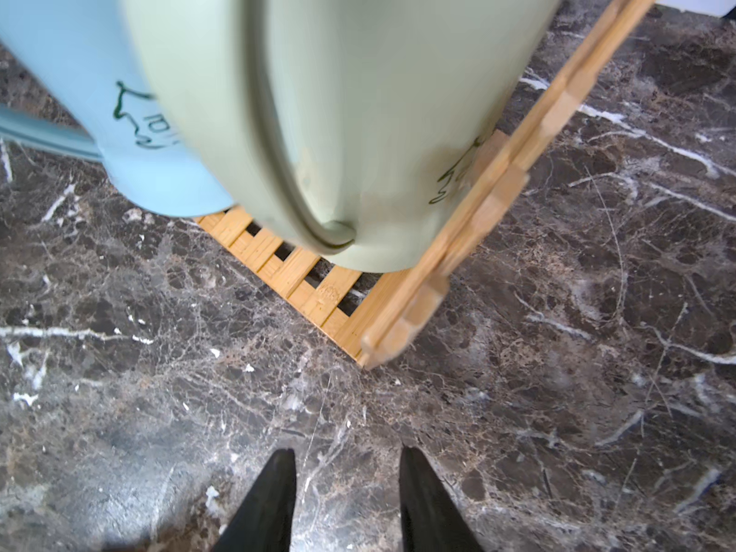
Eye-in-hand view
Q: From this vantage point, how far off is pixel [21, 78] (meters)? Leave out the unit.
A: 0.285
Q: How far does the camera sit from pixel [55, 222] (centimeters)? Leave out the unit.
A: 24.7
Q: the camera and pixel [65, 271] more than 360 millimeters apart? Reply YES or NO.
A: NO
